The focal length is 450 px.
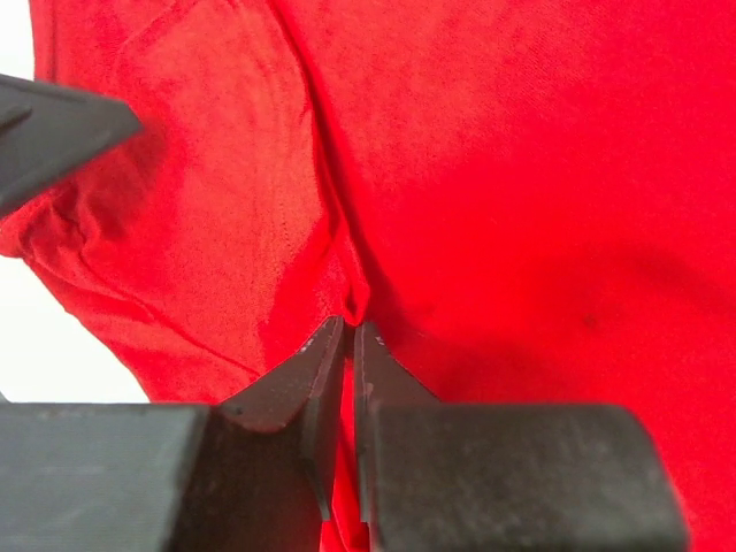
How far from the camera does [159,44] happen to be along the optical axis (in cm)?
20.1

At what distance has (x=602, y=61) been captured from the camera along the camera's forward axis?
12.4 cm

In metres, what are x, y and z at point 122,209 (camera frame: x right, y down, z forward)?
(-0.127, -0.038, 0.230)

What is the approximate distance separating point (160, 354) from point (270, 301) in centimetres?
9.2

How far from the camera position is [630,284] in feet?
0.430

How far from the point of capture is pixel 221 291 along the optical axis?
0.685 feet

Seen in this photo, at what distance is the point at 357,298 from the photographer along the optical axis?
0.544 ft

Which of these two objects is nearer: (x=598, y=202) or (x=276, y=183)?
(x=598, y=202)

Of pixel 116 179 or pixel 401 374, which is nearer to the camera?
pixel 401 374

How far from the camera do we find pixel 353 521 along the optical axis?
165 millimetres

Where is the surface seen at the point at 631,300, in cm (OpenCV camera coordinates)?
(7.8, 0.5, 13.2)

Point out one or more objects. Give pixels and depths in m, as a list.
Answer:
- red cloth (518, 173): 0.140 m

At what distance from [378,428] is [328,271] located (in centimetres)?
13.2

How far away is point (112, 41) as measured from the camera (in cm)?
21.4

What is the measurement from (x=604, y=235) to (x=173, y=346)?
20.2 cm

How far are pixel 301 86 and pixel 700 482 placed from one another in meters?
0.182

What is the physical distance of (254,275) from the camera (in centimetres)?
19.7

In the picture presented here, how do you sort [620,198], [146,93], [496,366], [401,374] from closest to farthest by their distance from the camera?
[401,374], [620,198], [496,366], [146,93]
